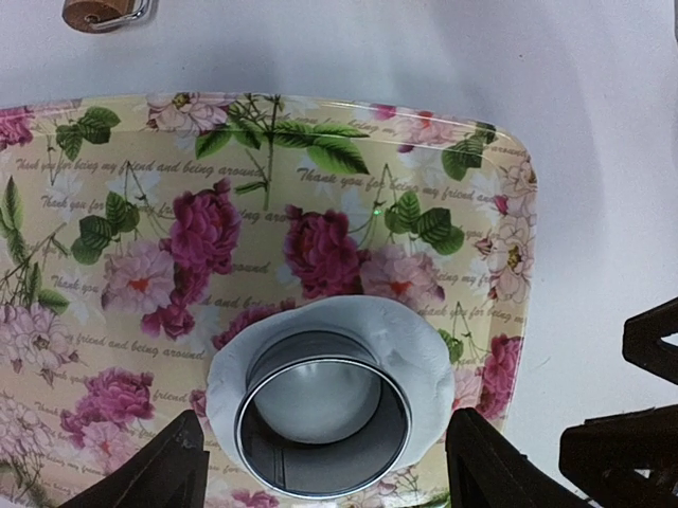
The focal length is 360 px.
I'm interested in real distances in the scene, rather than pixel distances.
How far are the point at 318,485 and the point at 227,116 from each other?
0.470ft

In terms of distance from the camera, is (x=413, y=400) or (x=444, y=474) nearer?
(x=413, y=400)

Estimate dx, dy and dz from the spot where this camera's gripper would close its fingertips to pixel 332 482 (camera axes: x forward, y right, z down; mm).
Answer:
(23, 0, 36)

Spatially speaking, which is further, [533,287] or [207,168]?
[533,287]

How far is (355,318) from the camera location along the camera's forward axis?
13.3 centimetres

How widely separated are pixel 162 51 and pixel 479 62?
0.146m

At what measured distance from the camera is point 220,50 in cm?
13.4

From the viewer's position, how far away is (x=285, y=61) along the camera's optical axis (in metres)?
0.138

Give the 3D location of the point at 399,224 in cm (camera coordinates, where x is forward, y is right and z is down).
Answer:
(14.5, 2.8, -0.9)

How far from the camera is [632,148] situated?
0.540ft

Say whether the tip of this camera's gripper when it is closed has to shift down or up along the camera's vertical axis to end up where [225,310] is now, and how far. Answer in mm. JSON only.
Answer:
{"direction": "up", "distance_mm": 27}

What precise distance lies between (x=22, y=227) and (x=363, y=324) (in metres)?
0.158

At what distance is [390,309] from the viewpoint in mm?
135

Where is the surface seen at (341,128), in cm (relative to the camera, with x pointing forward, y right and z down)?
(13.6, 0.5, -4.7)

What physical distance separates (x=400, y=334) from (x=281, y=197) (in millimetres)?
70

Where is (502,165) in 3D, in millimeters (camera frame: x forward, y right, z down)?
(146, 77, -37)

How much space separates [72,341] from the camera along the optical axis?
0.129 m

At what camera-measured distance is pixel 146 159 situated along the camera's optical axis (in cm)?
13.1

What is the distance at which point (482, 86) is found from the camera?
14.9 cm

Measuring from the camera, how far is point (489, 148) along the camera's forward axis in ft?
0.469

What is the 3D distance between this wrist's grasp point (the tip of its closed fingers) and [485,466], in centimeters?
4.4

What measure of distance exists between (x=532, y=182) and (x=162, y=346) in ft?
0.560

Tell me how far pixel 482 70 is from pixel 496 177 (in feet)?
0.175

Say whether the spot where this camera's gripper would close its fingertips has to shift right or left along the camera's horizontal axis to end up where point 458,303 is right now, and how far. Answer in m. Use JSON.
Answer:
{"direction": "right", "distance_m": 0.056}

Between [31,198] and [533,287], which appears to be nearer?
[31,198]
